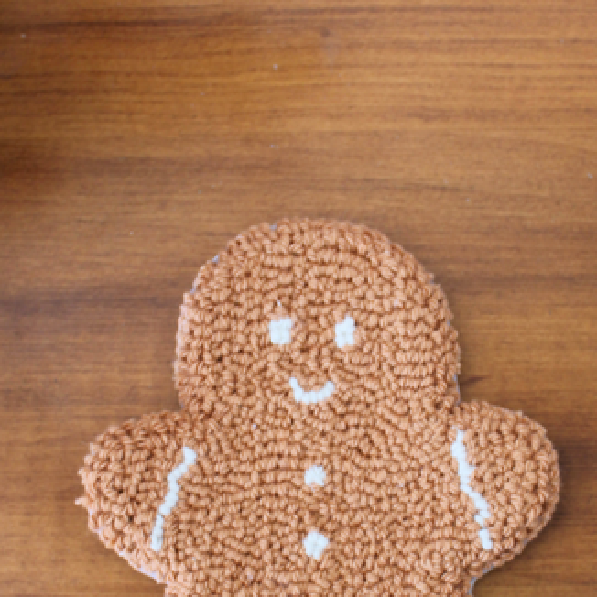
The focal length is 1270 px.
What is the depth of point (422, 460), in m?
0.280
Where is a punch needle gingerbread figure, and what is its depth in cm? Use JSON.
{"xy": [317, 539], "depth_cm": 28.0}
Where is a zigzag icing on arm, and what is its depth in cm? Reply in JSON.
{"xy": [469, 489], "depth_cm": 27.8}
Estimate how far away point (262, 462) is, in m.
0.281
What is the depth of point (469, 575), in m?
0.281
